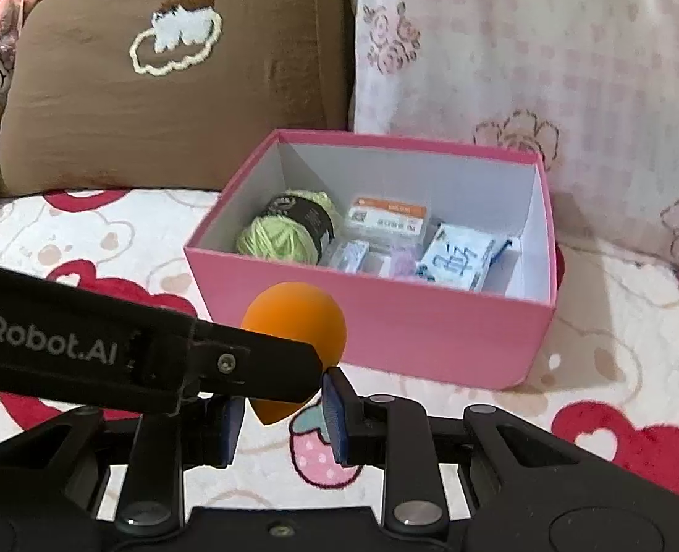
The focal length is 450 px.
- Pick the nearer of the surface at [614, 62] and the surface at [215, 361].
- the surface at [215, 361]
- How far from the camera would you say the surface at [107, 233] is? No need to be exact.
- 54 centimeters
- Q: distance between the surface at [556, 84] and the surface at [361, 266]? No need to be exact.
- 27 centimeters
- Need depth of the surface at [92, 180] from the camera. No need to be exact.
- 60 centimeters
